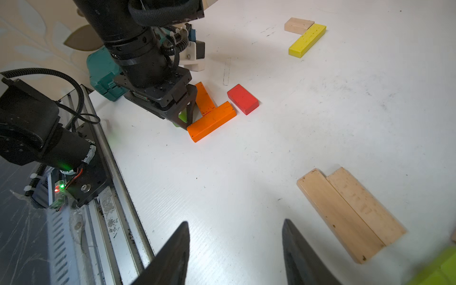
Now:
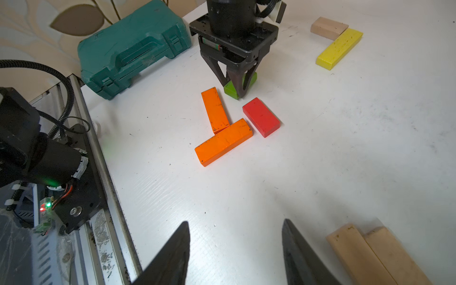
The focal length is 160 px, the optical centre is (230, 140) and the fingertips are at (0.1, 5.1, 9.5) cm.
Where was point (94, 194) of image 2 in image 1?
[101, 174]
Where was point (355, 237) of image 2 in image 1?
[318, 178]
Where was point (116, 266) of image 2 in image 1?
[121, 229]
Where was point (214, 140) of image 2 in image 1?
[202, 120]
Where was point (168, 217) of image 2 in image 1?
[166, 186]
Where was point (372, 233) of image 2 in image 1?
[332, 174]
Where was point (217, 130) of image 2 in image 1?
[205, 113]
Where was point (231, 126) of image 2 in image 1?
[217, 108]
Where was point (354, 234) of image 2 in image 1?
[317, 174]
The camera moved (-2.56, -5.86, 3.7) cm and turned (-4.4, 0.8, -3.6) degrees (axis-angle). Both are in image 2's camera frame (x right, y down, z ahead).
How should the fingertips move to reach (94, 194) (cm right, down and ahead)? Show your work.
Match in image 1: (101, 174)
Lens distortion: small
With the camera's turn undone = (101, 174) rotated by (4.4, -0.8, 3.6) degrees = (97, 153)
Parallax in y = 153 - 194 = -41 px
Pixels from centre = 153 - 140 = 13 px
Depth = (focal length × move down - pixels from centre × move ahead) / parallax = (160 × (-5.86) - 13 × 3.7) / (-41) = (-937.6 - 48.1) / (-41) = -985.7 / (-41) = 24.0 cm
Right of the camera ≈ -20.5 cm
Down from the camera ≈ 7.7 cm
Offset = (right, down, depth) - fingertips = (-20.5, 7.7, 24.0) - (0.1, 5.1, 9.5) = (-20.6, 2.6, 14.5) cm
Between the fingers? no
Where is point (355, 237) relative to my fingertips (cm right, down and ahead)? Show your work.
Match in image 1: (318, 178)
Lens distortion: small
With the camera's turn undone = (318, 178) rotated by (4.4, -0.8, 3.6) degrees = (312, 170)
Parallax in y = 170 - 237 = -67 px
Pixels from centre = 170 - 140 = 30 px
Depth = (focal length × move down - pixels from centre × move ahead) / parallax = (160 × (-5.86) - 30 × 3.7) / (-67) = (-937.6 - 111) / (-67) = -1048.6 / (-67) = 15.7 cm
Right of the camera ≈ 12.3 cm
Down from the camera ≈ 9.0 cm
Offset = (right, down, depth) - fingertips = (12.3, 9.0, 15.7) - (0.1, 5.1, 9.5) = (12.2, 3.9, 6.2) cm
Between the fingers? no
